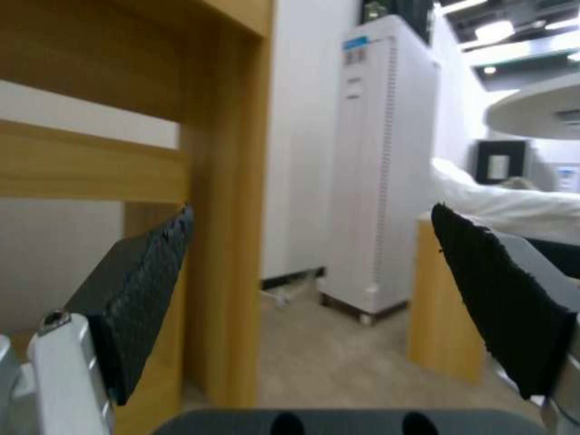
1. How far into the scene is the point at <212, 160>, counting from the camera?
From the viewpoint of this photo, the point at <212, 160> is 75.6 cm away.
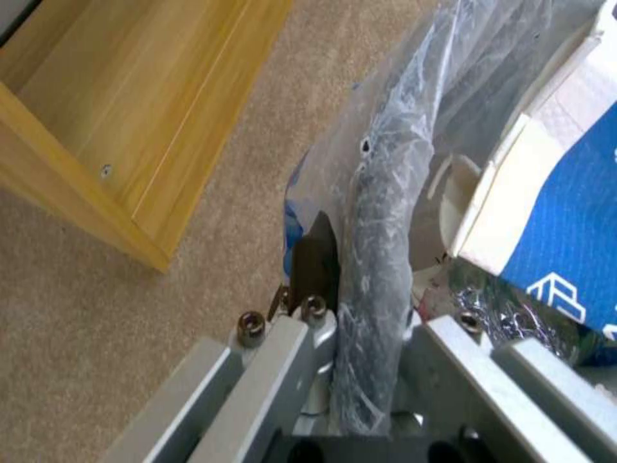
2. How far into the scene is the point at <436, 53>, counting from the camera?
From the viewpoint of this photo, the point at <436, 53> is 10.3 cm away.
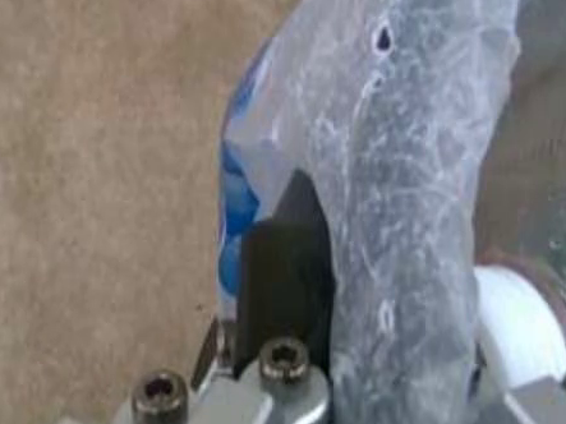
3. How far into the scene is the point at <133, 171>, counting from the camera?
From the viewpoint of this photo, the point at <133, 171> is 59.3 cm away.
